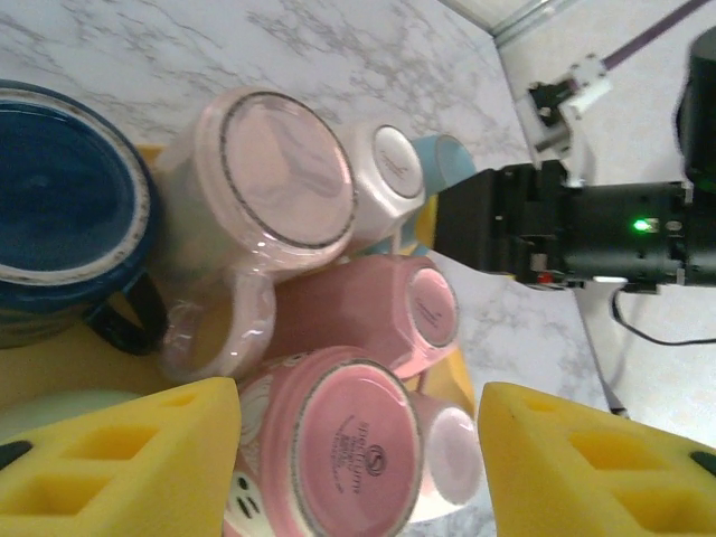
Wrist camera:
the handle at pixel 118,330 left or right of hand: left
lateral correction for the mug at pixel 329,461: left
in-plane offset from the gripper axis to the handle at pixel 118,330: 120 mm left, then 60 mm down
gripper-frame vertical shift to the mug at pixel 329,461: 73 mm down
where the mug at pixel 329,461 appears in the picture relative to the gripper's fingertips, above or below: below
